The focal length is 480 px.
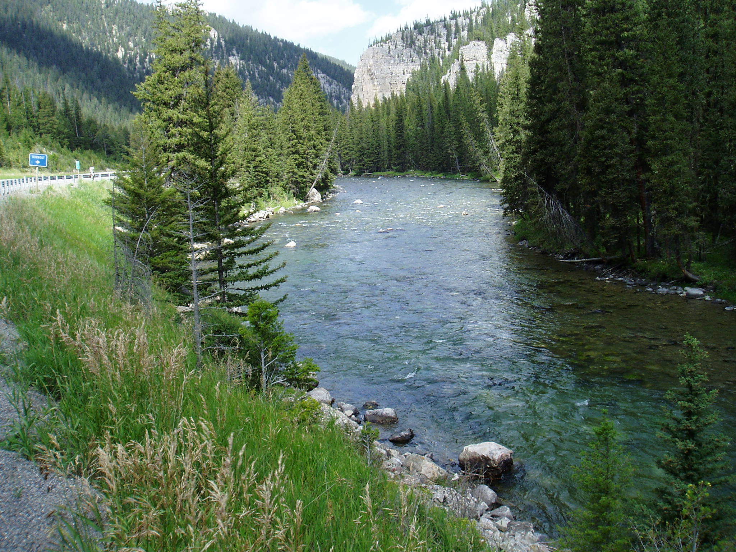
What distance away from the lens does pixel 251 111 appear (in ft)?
192

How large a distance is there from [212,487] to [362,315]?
14.7 metres

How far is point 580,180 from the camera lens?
21797 mm

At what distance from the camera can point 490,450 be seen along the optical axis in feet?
28.8

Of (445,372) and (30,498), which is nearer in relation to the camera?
(30,498)

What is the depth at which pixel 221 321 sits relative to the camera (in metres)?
12.1

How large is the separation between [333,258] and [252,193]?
34.6 feet

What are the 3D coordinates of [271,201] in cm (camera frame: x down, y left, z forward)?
(-805, 1042, 5162)

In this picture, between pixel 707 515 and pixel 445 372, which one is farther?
pixel 445 372

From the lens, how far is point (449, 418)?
10820 millimetres

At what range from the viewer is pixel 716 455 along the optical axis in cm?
556

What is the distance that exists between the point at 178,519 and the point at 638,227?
74.1ft

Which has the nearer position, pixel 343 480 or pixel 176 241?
pixel 343 480

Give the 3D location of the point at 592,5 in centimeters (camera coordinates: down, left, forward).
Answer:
(-1120, -928, 1972)

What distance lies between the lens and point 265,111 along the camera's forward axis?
66.7 meters

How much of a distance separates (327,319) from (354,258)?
9.68m

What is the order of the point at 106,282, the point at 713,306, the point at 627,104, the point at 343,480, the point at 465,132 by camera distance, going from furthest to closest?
the point at 465,132 > the point at 627,104 > the point at 713,306 > the point at 106,282 > the point at 343,480

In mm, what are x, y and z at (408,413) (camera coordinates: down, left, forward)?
(3219, -947, 11148)

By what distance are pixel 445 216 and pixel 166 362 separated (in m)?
36.8

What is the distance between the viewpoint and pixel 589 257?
23516mm

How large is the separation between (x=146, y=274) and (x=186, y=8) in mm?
24551

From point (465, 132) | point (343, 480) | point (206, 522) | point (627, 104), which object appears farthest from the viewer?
point (465, 132)

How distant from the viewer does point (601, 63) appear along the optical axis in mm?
19828
